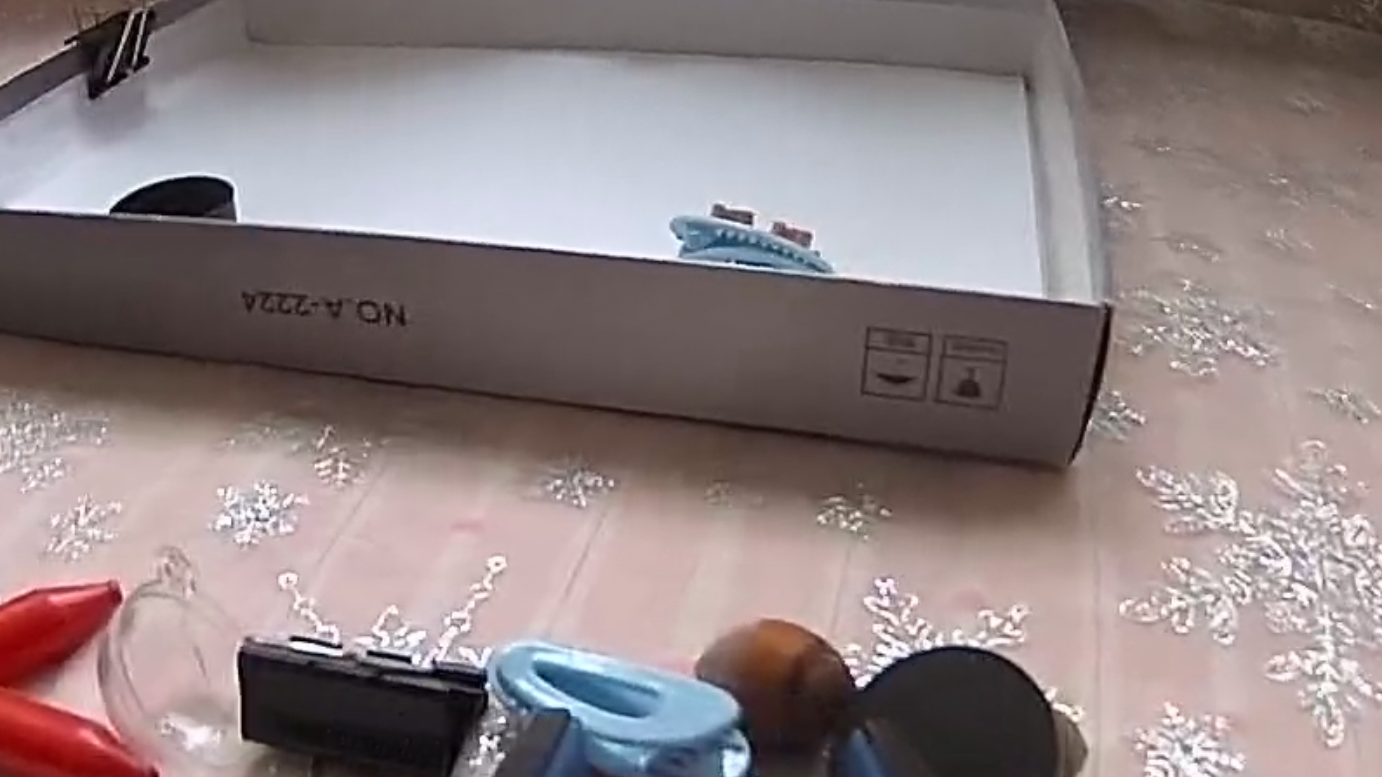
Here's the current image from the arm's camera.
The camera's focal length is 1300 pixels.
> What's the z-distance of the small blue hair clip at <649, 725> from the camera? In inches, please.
around 6.9 in
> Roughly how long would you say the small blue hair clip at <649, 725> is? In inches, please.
around 1.5 in
